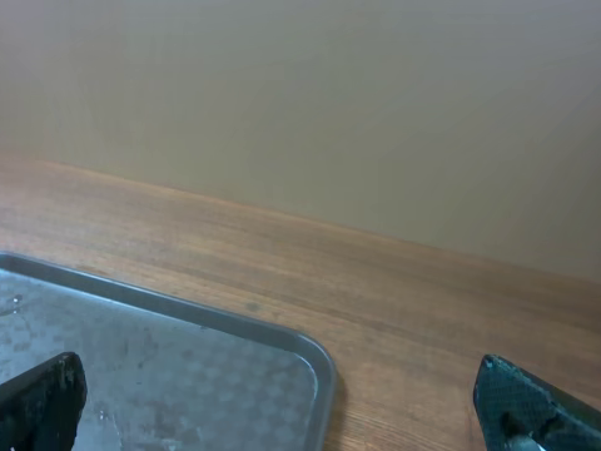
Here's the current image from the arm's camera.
Give an estimate of the distance between the spot at (x=561, y=279) and the spot at (x=113, y=253). I need it in cm. The distance separating the spot at (x=561, y=279) and the spot at (x=113, y=253) is roughly 60.5 cm.
Report the depth value at the spot at (x=113, y=253). I need it in cm. The camera is separated from the spot at (x=113, y=253) by 48.2 cm.
Please determine whether the spot at (x=61, y=115) is closer to the camera than the spot at (x=503, y=171). True or false? False.
What's the depth of the spot at (x=559, y=129) in this frame in cm? The z-distance from the camera to the spot at (x=559, y=129) is 52.6 cm.
distance from camera to the spot at (x=391, y=273) in cm? From the lens, the spot at (x=391, y=273) is about 53.3 cm away.
